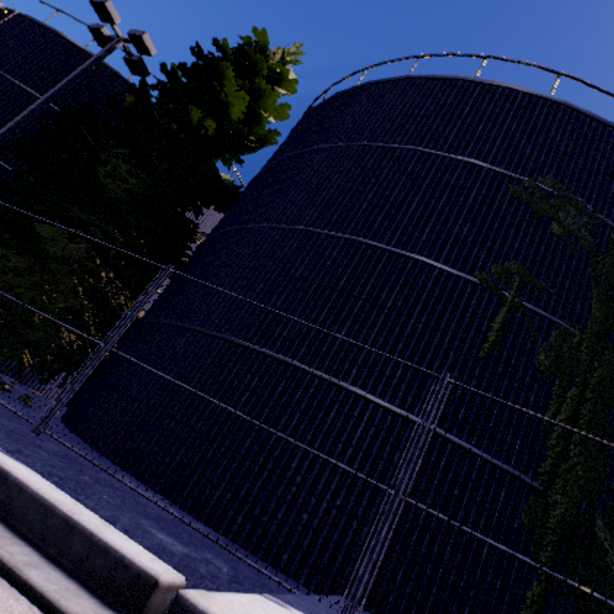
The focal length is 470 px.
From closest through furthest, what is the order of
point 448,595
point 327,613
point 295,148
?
point 327,613 → point 448,595 → point 295,148

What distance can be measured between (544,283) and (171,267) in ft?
23.8

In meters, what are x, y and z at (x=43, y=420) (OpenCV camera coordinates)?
(-3.76, 1.60, 7.38)

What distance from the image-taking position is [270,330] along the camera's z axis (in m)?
9.59

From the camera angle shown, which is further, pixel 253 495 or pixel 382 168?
pixel 382 168

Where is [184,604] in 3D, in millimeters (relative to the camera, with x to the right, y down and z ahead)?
(-628, 1564, 2685)

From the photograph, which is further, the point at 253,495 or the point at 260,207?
the point at 260,207

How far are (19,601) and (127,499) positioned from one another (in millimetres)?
3933

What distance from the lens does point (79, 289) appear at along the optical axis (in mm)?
13719

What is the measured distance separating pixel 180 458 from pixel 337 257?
4889 millimetres

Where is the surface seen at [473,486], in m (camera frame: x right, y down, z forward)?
(2.77, 2.93, 7.65)

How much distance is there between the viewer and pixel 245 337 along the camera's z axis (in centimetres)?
972

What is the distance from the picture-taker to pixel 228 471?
8.24 meters

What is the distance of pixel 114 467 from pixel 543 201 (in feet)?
33.2

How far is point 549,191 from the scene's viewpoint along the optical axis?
1003 centimetres

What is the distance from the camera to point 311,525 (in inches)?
297

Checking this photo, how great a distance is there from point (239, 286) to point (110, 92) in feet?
48.7

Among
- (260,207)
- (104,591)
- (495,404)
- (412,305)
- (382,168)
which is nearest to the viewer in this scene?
(104,591)

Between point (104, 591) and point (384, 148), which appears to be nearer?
point (104, 591)

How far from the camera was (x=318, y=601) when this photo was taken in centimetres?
529

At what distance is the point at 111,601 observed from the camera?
2.76 m

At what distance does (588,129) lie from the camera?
10.9 m

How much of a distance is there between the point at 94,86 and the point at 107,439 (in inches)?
658
